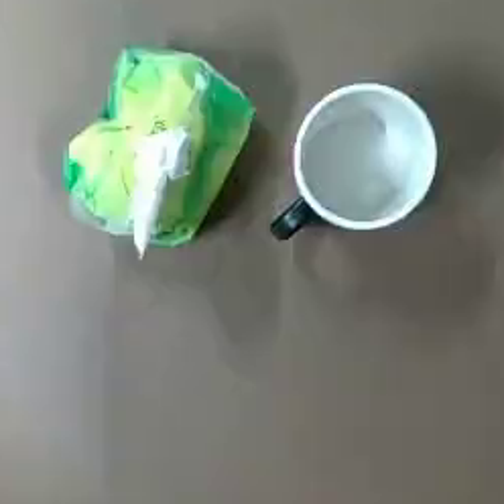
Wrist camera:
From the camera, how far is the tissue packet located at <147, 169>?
About 52.6 centimetres.
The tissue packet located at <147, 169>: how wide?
Somewhere near 9.8 centimetres.
